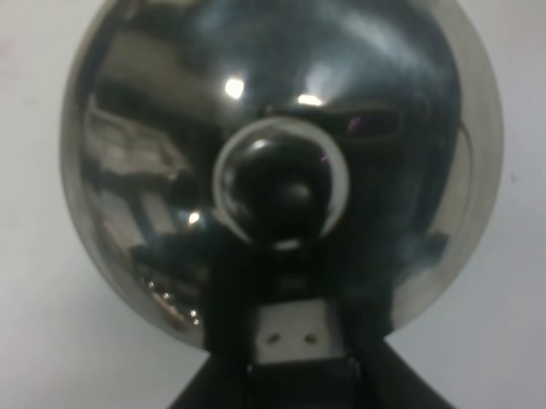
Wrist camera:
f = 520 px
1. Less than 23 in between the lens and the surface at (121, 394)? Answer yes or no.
yes
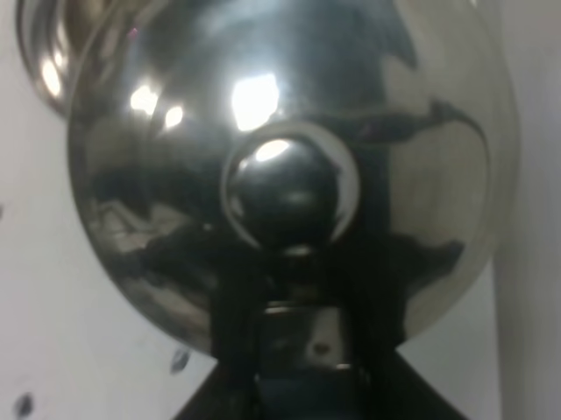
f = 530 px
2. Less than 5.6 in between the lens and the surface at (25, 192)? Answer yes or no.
no
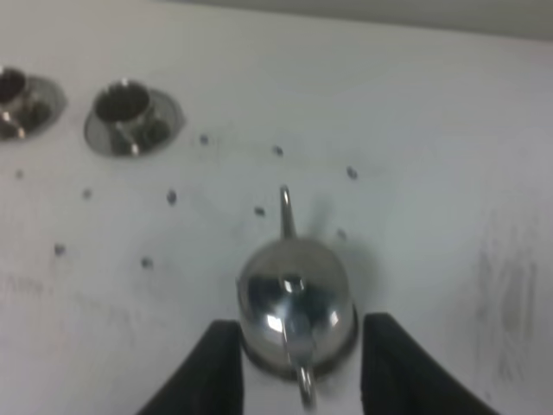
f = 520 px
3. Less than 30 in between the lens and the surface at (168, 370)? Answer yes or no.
yes
